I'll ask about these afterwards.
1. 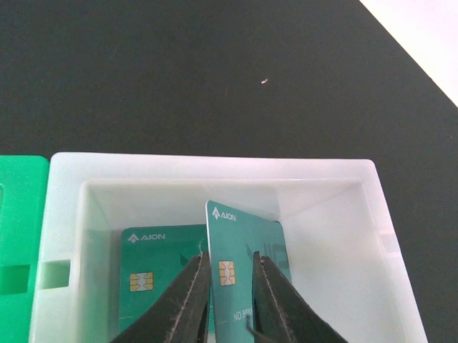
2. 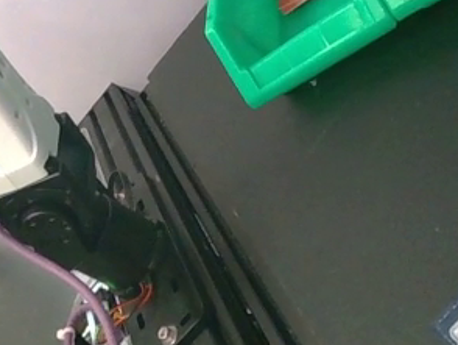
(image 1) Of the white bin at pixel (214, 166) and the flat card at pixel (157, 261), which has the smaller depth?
The closer one is the white bin.
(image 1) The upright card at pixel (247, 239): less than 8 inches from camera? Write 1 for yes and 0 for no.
1
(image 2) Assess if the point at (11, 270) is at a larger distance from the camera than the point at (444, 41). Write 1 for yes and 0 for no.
1
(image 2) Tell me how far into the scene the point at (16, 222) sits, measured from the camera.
About 15.7 inches from the camera.
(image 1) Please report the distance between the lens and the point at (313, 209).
About 5.6 inches.
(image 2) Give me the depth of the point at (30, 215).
Close to 15.5 inches.
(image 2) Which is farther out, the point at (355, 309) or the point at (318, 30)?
The point at (318, 30), I'd say.
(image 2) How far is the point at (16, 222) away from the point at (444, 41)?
About 11.8 inches apart.
